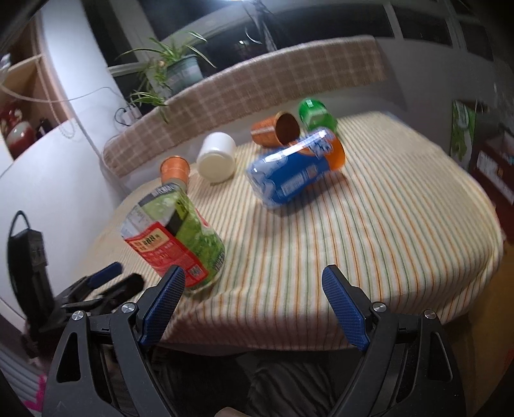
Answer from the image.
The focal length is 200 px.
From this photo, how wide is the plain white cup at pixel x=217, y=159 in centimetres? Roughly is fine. approximately 7 centimeters
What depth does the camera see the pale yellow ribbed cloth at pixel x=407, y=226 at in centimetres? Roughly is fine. approximately 15 centimeters
